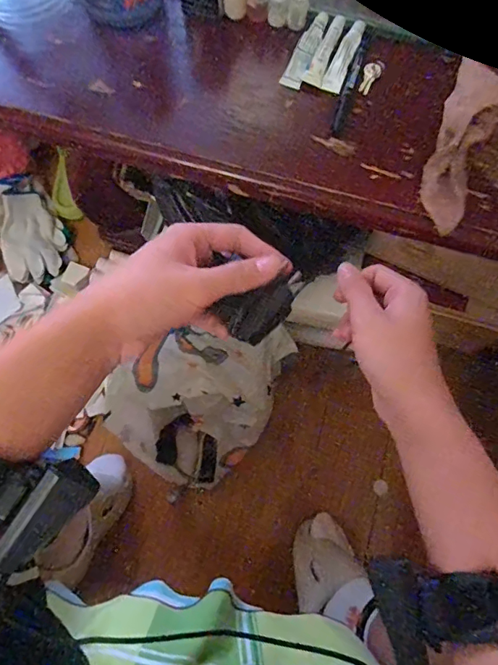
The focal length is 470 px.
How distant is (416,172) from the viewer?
50.0cm

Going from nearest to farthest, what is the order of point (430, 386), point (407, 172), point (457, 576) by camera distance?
point (457, 576) < point (430, 386) < point (407, 172)

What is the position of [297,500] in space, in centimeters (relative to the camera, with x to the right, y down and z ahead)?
(8.9, 30.5, 86.1)

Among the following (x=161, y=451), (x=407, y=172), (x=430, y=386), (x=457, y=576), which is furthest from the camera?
(x=161, y=451)

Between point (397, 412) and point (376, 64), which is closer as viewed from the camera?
point (397, 412)

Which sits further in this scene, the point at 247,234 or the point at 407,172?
the point at 407,172

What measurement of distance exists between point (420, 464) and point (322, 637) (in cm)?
34.0

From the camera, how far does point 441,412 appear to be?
324 millimetres

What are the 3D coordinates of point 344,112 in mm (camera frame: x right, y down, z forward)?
(104, -237, 513)

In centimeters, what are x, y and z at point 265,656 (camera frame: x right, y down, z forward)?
(1.7, 33.9, 49.6)

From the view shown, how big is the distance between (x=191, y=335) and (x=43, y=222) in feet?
1.548

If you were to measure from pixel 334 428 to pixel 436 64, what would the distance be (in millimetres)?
589

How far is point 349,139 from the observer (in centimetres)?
51.1

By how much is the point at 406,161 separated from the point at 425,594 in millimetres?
406

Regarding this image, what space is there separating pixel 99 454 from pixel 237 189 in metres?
0.621

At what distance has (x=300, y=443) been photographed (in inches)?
34.84

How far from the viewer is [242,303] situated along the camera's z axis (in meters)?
0.326

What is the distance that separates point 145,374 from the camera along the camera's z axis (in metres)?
0.697

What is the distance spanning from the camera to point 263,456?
896 millimetres

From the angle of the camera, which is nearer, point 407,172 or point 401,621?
point 401,621

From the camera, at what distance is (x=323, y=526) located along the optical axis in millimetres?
819

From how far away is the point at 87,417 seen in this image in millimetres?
913

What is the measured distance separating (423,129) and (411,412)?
33.1 centimetres
